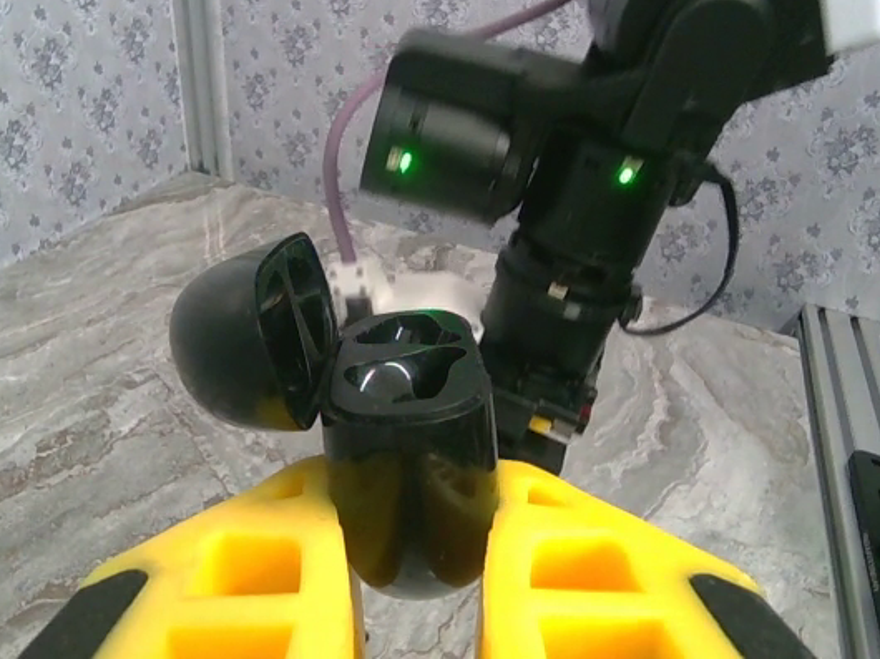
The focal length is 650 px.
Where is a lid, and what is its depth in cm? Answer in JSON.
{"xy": [246, 341], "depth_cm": 6.9}
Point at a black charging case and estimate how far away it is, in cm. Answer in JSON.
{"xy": [407, 444], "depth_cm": 6.8}
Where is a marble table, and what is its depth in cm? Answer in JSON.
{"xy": [17, 394], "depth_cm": 47.9}
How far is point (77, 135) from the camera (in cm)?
68.4
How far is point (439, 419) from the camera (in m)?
0.07
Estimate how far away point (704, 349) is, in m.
0.58
